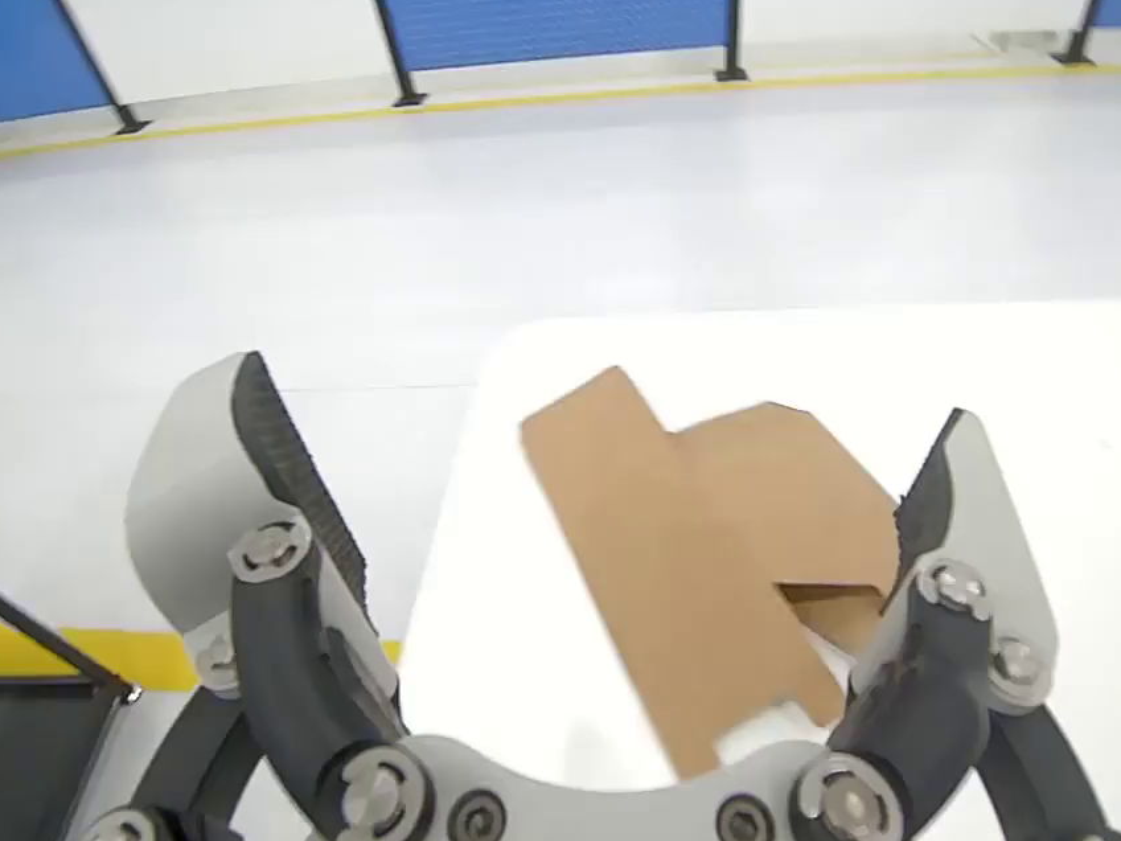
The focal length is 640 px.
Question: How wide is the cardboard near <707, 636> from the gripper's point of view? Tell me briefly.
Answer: My estimate is 86 mm.

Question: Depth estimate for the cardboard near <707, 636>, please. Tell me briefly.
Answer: The camera is 305 mm from the cardboard near <707, 636>.

